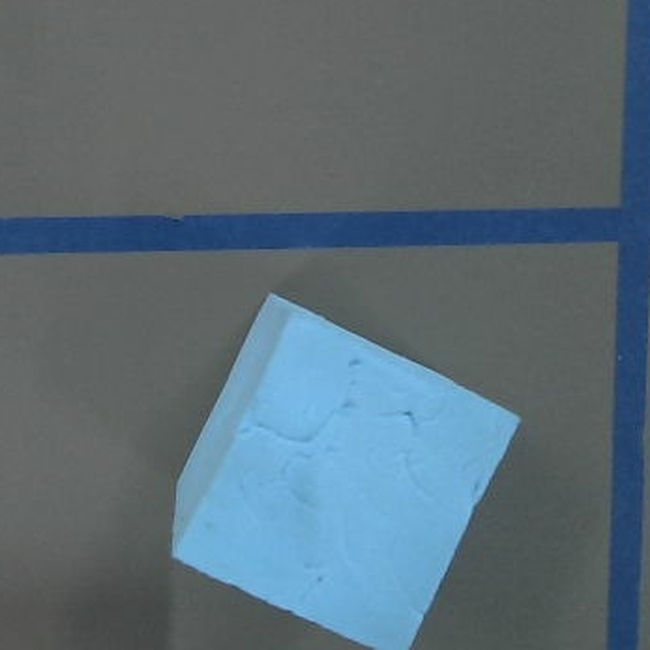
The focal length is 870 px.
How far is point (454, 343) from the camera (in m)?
0.252
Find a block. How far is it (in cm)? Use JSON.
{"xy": [338, 471], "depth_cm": 19.3}
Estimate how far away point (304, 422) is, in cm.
19.1
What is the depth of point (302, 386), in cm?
19.0
